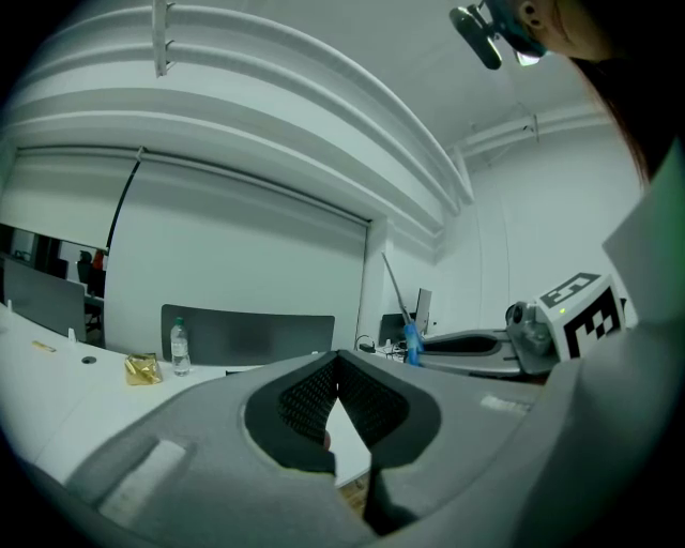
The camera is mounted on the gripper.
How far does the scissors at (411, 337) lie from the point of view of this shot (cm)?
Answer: 14.5 centimetres.
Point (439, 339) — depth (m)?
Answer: 0.160 metres.
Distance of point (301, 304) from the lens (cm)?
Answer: 105.7 centimetres.
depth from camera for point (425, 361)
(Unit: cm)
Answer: 12.4 centimetres.
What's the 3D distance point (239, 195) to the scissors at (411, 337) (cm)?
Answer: 112.8 centimetres.
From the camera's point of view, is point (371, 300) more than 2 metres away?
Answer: No.
